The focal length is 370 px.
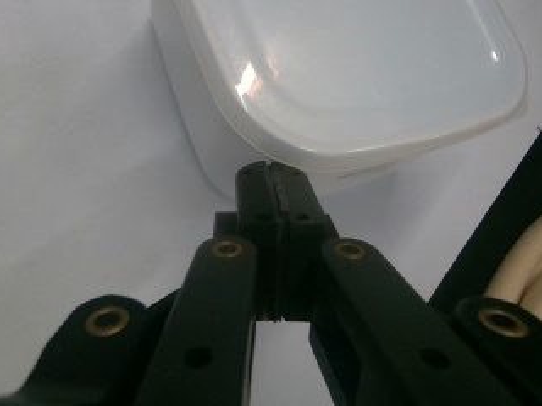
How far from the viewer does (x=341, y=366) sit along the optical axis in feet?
0.235

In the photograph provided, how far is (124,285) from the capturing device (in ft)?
0.416

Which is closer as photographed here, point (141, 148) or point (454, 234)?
point (141, 148)

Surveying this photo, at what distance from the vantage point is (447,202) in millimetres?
191

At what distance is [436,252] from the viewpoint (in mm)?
178

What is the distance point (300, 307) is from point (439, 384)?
0.041 m

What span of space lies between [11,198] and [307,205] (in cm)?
10.6

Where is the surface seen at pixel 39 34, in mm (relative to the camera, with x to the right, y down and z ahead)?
(-96, -70, 145)

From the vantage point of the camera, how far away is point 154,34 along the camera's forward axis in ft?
0.535

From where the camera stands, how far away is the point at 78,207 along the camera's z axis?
0.426 feet

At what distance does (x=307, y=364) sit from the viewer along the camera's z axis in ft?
0.460

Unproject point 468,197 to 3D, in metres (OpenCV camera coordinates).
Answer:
(0.101, -0.003, 0.197)

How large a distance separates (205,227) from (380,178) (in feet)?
0.293

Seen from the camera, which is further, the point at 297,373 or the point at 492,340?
the point at 297,373

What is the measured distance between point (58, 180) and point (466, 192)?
0.191 meters

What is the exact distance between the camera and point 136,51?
6.21 inches

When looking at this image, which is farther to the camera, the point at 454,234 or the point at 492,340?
the point at 454,234
